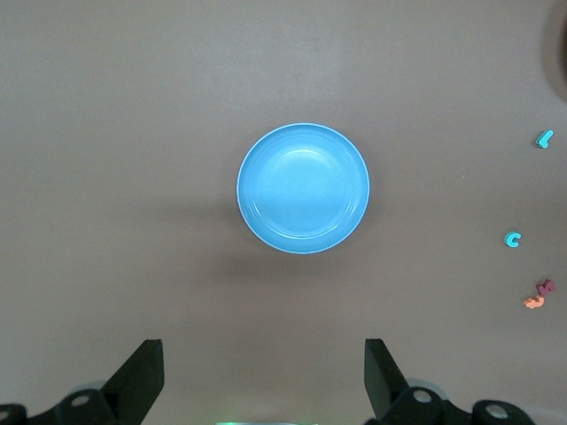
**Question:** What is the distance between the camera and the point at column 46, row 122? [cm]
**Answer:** 49.8cm

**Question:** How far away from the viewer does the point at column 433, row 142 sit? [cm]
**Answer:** 52.4cm

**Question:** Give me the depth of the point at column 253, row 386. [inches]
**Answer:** 24.5in

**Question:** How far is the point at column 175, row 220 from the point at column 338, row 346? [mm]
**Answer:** 356mm

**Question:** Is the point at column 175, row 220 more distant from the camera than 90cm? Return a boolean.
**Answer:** false

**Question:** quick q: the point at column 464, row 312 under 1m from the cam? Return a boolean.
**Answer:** true

